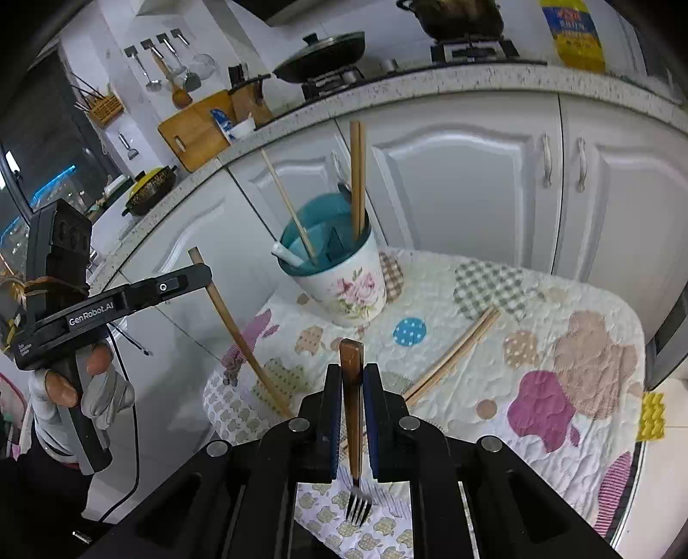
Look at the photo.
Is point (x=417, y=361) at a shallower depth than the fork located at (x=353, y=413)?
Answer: No.
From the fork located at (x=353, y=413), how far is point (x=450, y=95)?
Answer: Around 48 centimetres.
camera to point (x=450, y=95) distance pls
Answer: Around 32 centimetres.
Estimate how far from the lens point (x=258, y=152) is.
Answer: Around 61 centimetres.
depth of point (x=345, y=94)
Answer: Around 38 centimetres.
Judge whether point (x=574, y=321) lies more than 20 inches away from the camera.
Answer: No.
